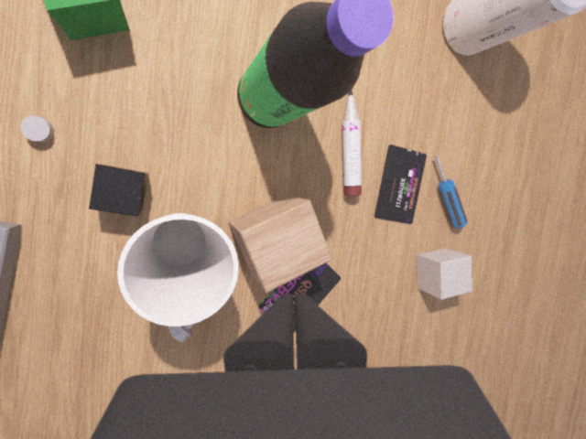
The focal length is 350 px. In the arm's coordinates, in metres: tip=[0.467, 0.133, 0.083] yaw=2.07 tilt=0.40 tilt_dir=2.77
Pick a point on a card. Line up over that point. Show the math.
Card: at (307, 284)
Going straight down, the gripper lands at: (250, 256)
Offset right in the image ~ 0.075 m
Offset up in the image ~ -0.056 m
Image right, in the arm's axes = (cos(yaw), sin(yaw)) = (cos(2.07), sin(2.07)) = (-0.479, 0.878)
Image up, in the arm's axes = (-sin(yaw), cos(yaw)) = (-0.878, -0.479)
Move = offset right * image right + offset up * image up = 0.075 * (-0.479, 0.878) + (-0.056) * (-0.878, -0.479) = (0.013, 0.093) m
Target = tip + move = (0.467, 0.133) + (0.013, 0.093) = (0.480, 0.226) m
Length of the move = sqrt(0.013**2 + 0.093**2) = 0.094 m
Lined up to begin with (within 0.02 m)? 0.094 >= 0.02, so no
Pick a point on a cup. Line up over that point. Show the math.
Cup: at (178, 270)
Going straight down, the gripper lands at: (250, 256)
Offset right in the image ~ -0.058 m
Offset up in the image ~ -0.019 m
Image right, in the arm's axes = (cos(yaw), sin(yaw)) = (cos(2.07), sin(2.07)) = (-0.479, 0.878)
Image up, in the arm's axes = (-sin(yaw), cos(yaw)) = (-0.878, -0.479)
Move = offset right * image right + offset up * image up = -0.058 * (-0.479, 0.878) + (-0.019) * (-0.878, -0.479) = (0.044, -0.042) m
Target = tip + move = (0.467, 0.133) + (0.044, -0.042) = (0.511, 0.091) m
Length of the move = sqrt(0.044**2 + (-0.042)**2) = 0.061 m
Lined up to begin with (within 0.02 m)? 0.061 >= 0.02, so no
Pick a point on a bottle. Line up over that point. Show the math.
Bottle: at (311, 58)
Going straight down, the gripper lands at: (250, 256)
Offset right in the image ~ 0.022 m
Offset up in the image ~ 0.133 m
Image right, in the arm's axes = (cos(yaw), sin(yaw)) = (cos(2.07), sin(2.07)) = (-0.479, 0.878)
Image up, in the arm's axes = (-sin(yaw), cos(yaw)) = (-0.878, -0.479)
Move = offset right * image right + offset up * image up = 0.022 * (-0.479, 0.878) + 0.133 * (-0.878, -0.479) = (-0.127, -0.044) m
Target = tip + move = (0.467, 0.133) + (-0.127, -0.044) = (0.340, 0.089) m
Length of the move = sqrt((-0.127)**2 + (-0.044)**2) = 0.134 m
Lined up to begin with (within 0.02 m)? 0.134 >= 0.02, so no
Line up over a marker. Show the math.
Marker: at (352, 149)
Going straight down, the gripper lands at: (250, 256)
Offset right in the image ~ 0.122 m
Offset up in the image ~ 0.091 m
Image right, in the arm's axes = (cos(yaw), sin(yaw)) = (cos(2.07), sin(2.07)) = (-0.479, 0.878)
Image up, in the arm's axes = (-sin(yaw), cos(yaw)) = (-0.878, -0.479)
Move = offset right * image right + offset up * image up = 0.122 * (-0.479, 0.878) + 0.091 * (-0.878, -0.479) = (-0.138, 0.064) m
Target = tip + move = (0.467, 0.133) + (-0.138, 0.064) = (0.329, 0.197) m
Length of the move = sqrt((-0.138)**2 + 0.064**2) = 0.152 m
Lined up to begin with (within 0.02 m)? 0.152 >= 0.02, so no
